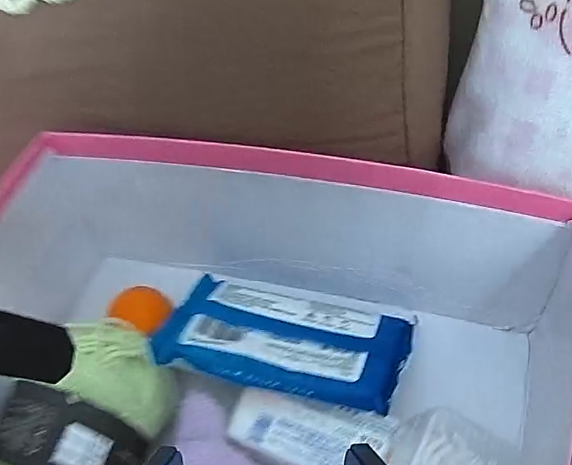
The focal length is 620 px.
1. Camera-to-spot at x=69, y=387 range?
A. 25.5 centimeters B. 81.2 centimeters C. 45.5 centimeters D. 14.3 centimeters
A. 25.5 centimeters
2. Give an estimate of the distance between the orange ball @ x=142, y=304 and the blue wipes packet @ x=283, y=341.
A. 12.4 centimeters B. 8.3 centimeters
B. 8.3 centimeters
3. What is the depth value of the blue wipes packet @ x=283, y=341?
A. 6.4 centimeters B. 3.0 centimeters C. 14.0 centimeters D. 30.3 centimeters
D. 30.3 centimeters
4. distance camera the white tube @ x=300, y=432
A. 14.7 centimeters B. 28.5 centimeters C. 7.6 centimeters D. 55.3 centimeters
B. 28.5 centimeters
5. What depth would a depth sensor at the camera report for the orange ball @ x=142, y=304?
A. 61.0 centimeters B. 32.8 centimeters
B. 32.8 centimeters
